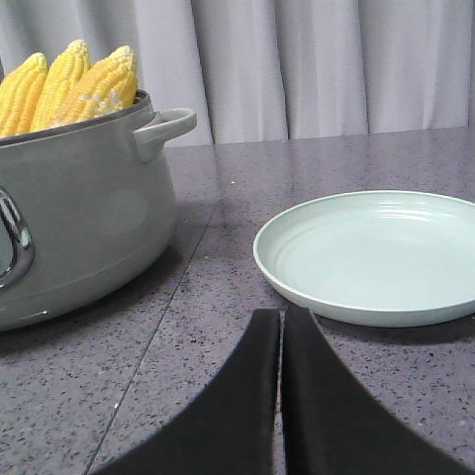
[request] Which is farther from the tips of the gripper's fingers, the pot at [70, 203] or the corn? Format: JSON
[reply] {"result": "corn"}
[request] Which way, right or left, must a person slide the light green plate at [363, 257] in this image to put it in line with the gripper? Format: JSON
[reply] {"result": "left"}
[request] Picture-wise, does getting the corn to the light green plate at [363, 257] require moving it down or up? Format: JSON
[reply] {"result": "down"}
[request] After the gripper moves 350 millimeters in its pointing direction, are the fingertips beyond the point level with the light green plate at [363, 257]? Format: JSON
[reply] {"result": true}
